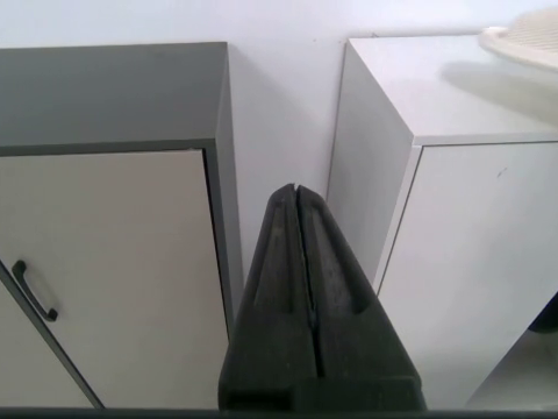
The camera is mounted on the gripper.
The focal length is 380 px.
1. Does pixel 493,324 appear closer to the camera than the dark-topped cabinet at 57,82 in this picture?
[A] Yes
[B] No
[B]
